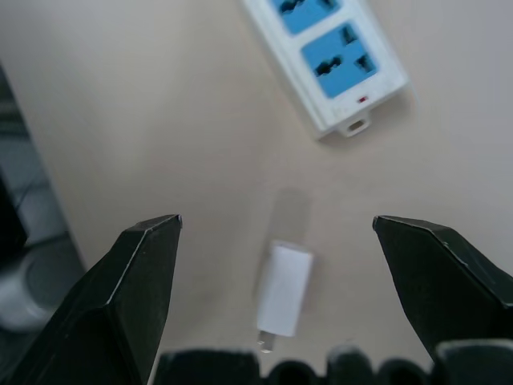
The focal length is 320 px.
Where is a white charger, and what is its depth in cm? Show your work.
Location: (332, 50)
Edges: (286, 74), (378, 25)
Apparent size = √((378 - 286)² + (74 - 25)²) = 104 px
Physical size ≈ 6.0 cm
Depth = focal length · physical size / apparent size = 320 · 6.0 / 104 = 18.5 cm
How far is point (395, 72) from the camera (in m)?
0.186
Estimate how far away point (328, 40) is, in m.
0.184
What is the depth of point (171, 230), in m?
0.096
